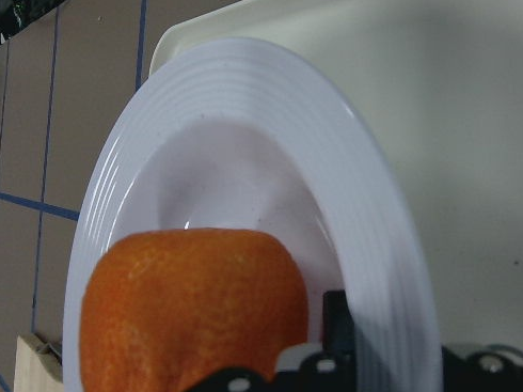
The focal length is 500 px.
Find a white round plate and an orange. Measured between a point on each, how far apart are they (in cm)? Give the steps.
White round plate: at (236, 138), depth ≈ 17.7 cm
Orange: at (184, 304), depth ≈ 14.8 cm
Gap in the image plane ≈ 5.1 cm
Depth gap = 17.7 − 14.8 = 2.9 cm
Total distance = √(gap in the image plane² + depth gap²) = √(5.1² + 2.9²) = 5.9 cm
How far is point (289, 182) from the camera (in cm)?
17.3
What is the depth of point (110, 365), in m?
0.144
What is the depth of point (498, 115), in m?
0.185
